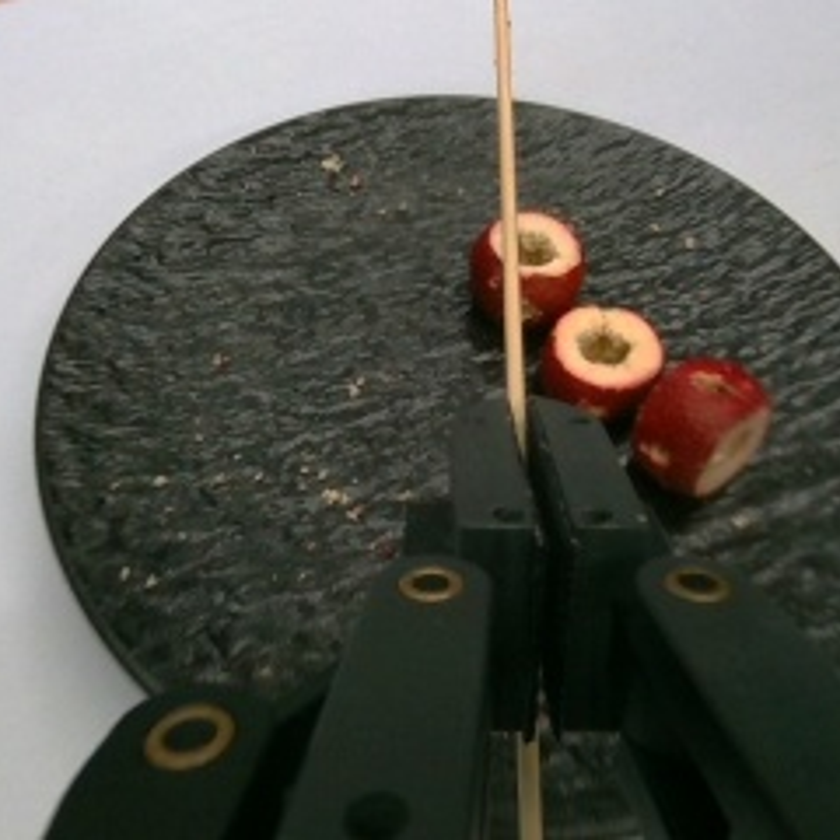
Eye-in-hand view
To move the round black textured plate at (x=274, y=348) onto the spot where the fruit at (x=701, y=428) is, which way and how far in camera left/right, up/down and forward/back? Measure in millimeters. 98 millimetres to the right, 20 millimetres down, 30 millimetres back
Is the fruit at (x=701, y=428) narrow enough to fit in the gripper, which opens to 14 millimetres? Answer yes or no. No
